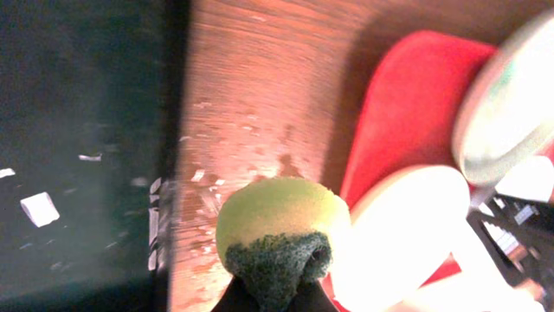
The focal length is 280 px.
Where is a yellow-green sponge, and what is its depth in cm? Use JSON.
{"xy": [281, 230], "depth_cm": 7.2}
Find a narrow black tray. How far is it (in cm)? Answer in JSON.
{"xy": [78, 130], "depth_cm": 15.0}
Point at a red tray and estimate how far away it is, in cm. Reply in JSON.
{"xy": [407, 103], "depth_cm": 24.5}
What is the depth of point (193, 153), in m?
0.185
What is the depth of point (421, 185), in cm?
28.4
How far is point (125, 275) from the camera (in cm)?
19.7
